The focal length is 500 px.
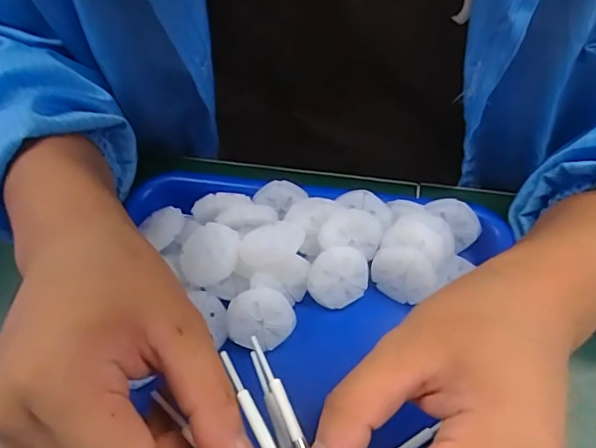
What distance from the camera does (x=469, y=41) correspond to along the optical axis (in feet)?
0.86

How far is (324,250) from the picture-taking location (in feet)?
0.96

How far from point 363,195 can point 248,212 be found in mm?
70

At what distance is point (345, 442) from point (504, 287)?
10.3 cm

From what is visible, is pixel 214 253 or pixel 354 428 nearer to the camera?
pixel 354 428

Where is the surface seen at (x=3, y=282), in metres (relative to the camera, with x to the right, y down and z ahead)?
(-0.214, 0.043, 0.366)

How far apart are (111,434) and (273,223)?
0.532 ft

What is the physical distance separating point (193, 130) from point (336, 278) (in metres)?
0.16

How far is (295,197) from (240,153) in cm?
9.5

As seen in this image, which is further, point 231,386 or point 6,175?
point 6,175

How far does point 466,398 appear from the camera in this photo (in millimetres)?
173

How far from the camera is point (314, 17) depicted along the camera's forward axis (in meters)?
0.29

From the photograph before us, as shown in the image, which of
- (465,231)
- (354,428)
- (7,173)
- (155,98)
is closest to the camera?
(354,428)

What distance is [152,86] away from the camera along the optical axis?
0.33 meters

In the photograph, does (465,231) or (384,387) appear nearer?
(384,387)

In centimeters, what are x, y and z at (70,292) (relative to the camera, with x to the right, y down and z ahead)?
(-8.8, 2.6, 19.4)

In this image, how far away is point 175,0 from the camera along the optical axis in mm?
262

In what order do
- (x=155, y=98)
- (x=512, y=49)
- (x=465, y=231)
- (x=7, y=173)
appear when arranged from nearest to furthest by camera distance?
(x=512, y=49) < (x=7, y=173) < (x=465, y=231) < (x=155, y=98)

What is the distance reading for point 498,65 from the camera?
24.9cm

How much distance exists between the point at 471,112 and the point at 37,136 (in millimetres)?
239

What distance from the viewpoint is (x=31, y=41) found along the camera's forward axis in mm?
320

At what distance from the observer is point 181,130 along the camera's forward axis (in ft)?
1.20

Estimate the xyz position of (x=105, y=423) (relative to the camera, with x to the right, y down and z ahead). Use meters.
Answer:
(-0.064, 0.066, 0.166)
